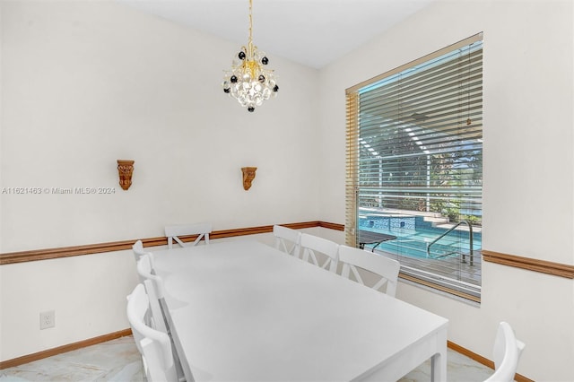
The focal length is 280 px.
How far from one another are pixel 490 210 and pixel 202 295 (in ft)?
6.13

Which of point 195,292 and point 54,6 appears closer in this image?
point 195,292

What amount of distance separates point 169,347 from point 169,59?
8.22ft

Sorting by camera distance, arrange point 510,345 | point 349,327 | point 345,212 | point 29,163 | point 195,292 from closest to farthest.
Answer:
point 510,345
point 349,327
point 195,292
point 29,163
point 345,212

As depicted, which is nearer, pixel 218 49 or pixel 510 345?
pixel 510 345

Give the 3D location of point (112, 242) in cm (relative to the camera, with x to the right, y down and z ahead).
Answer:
(-141, 42, 224)

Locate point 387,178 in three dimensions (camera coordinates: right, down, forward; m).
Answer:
(0.94, -0.11, 2.59)

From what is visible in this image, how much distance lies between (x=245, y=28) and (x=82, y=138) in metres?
1.68

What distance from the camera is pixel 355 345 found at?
888 millimetres

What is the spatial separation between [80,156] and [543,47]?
3169 millimetres

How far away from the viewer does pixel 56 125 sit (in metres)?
2.04

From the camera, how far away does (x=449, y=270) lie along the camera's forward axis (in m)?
2.13

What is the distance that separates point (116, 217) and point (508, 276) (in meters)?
2.87

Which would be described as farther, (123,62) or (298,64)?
(298,64)

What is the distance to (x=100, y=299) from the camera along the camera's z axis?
2.21m

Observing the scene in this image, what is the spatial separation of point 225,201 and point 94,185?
1.10m

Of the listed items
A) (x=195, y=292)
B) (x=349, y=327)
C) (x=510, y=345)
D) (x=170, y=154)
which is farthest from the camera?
(x=170, y=154)

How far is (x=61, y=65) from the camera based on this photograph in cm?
206

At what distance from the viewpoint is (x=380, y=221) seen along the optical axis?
106 inches

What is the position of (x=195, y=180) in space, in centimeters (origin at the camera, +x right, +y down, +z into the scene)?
(-86, -10, 262)

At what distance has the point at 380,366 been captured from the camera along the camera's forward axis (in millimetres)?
812

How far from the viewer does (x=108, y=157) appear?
223cm

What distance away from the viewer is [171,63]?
8.23ft
